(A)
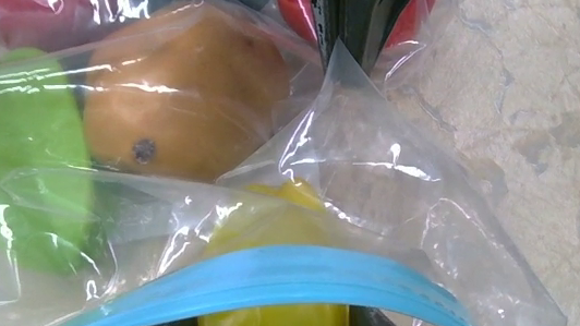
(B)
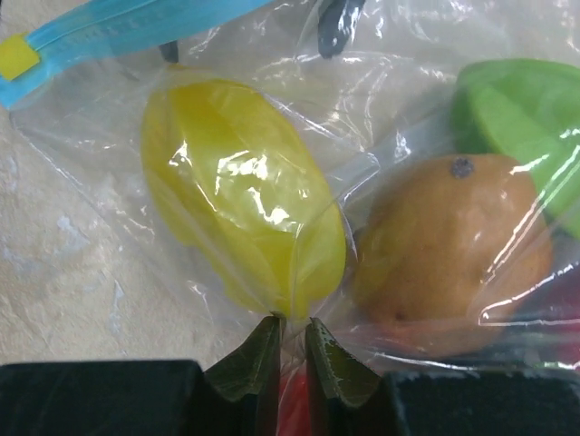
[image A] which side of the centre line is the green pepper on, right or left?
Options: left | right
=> left
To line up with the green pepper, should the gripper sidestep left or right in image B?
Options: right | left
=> right
